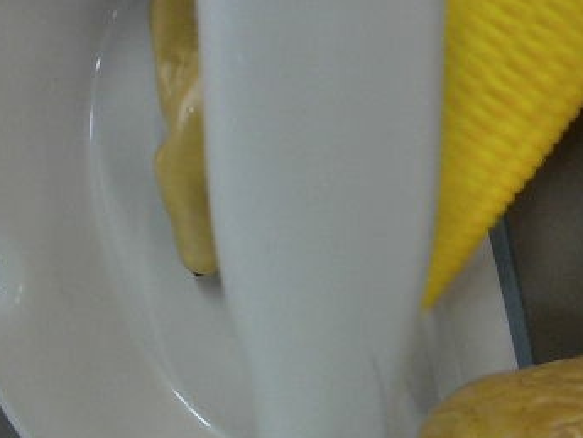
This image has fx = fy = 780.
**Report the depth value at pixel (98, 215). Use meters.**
Looks like 0.303 m.

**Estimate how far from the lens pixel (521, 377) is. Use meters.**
Maybe 0.216 m.

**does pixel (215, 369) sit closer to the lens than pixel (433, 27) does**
Nope

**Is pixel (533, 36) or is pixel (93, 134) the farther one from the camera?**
Probably pixel (93, 134).

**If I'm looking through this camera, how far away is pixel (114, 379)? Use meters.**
The depth is 0.295 m.

